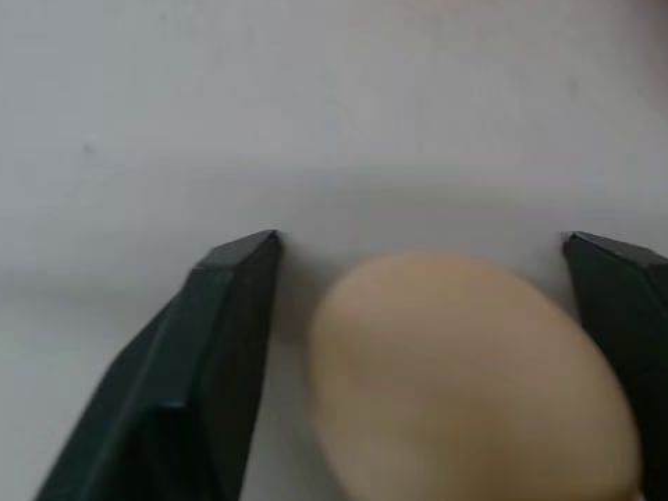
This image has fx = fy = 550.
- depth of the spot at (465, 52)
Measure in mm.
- 105 mm.
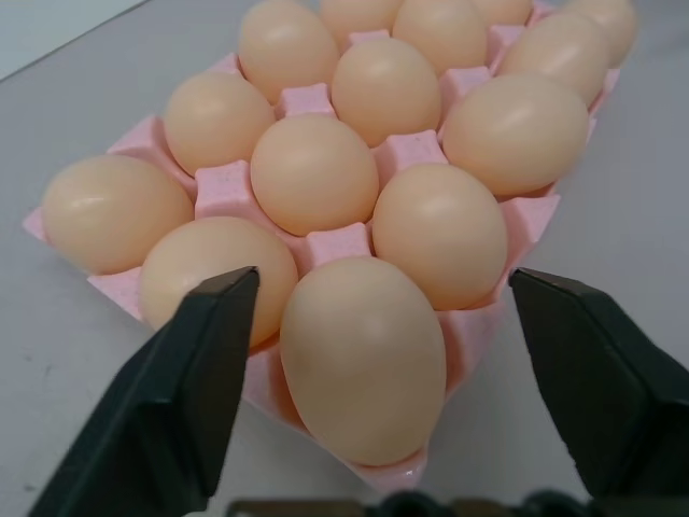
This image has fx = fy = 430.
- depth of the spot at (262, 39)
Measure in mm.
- 158 mm.
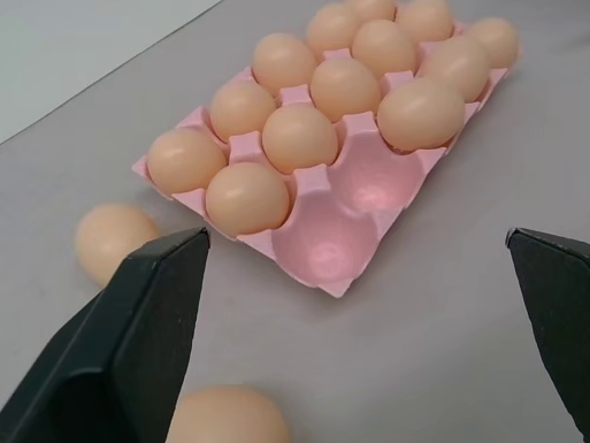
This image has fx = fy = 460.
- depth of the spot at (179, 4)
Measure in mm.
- 392 mm.
